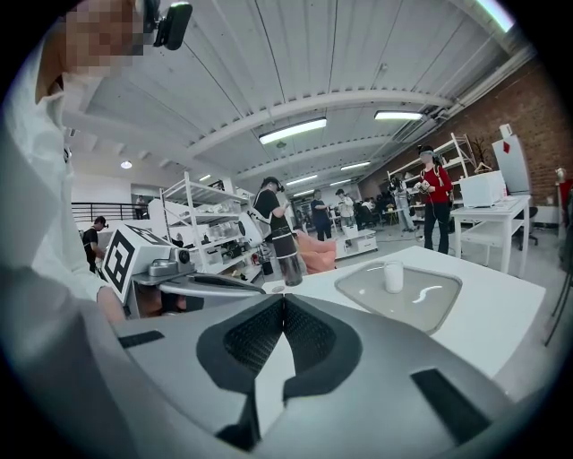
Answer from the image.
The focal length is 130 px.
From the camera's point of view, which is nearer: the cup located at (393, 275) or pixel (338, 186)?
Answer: The nearer one is the cup located at (393, 275).
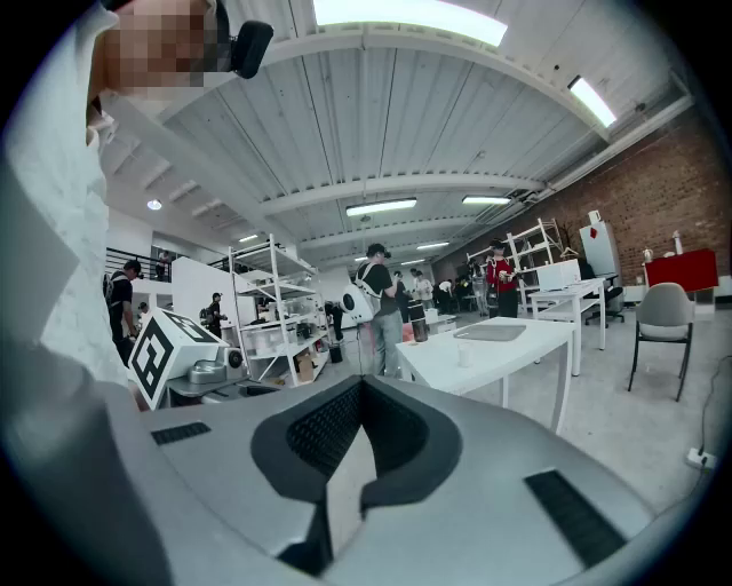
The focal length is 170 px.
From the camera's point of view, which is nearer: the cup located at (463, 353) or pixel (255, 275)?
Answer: The nearer one is the cup located at (463, 353).
